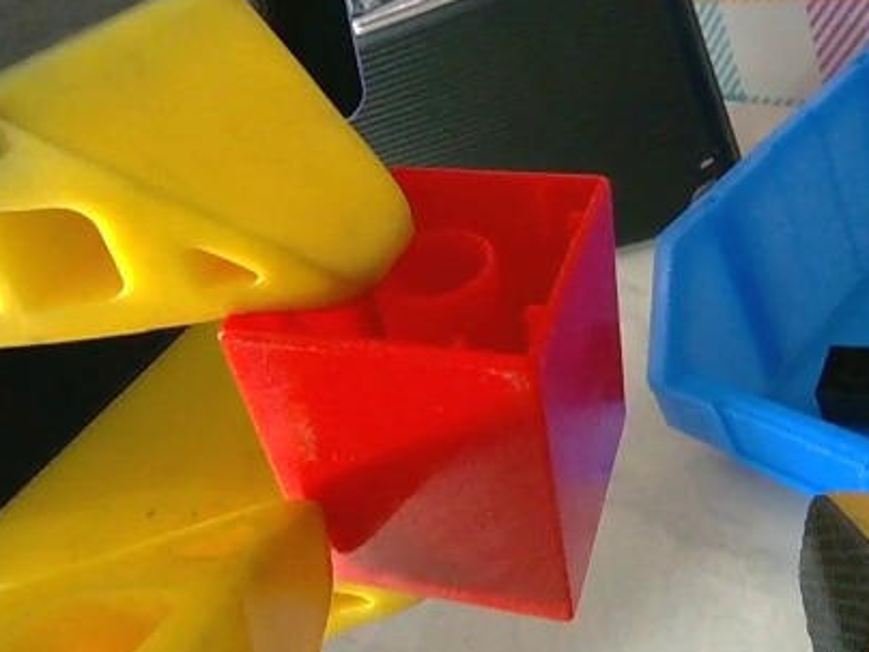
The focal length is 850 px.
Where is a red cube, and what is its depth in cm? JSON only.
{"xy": [446, 412], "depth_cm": 7.8}
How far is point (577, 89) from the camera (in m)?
0.515
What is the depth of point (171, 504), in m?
0.110
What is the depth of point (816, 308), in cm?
44.7
